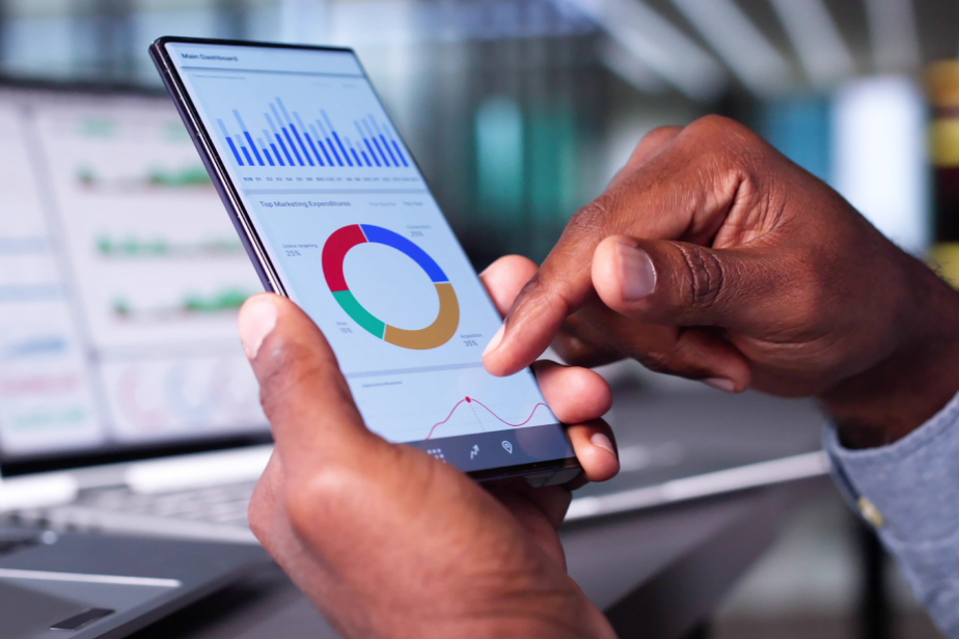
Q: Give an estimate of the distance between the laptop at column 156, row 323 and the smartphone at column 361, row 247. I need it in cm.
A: 22.8
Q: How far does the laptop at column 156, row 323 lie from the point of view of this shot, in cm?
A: 58.6
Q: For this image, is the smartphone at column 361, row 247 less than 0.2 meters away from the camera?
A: No
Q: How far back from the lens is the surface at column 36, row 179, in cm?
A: 56.1
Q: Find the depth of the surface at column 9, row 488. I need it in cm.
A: 51.8
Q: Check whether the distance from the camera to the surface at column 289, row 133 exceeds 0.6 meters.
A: No
